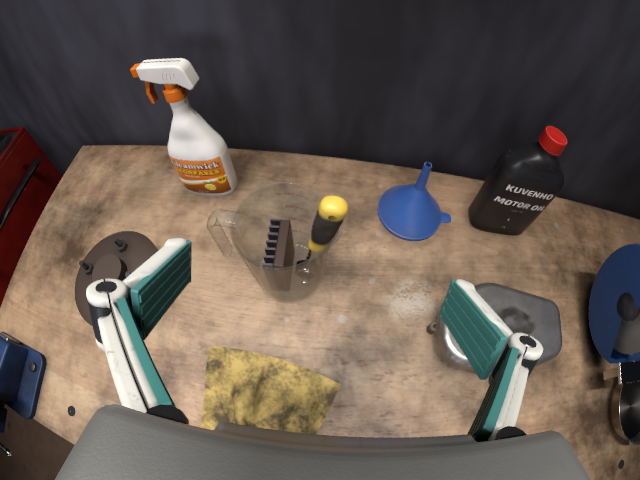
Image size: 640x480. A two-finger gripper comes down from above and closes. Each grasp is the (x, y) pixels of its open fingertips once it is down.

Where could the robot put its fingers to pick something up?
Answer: [[393, 172], [448, 195]]

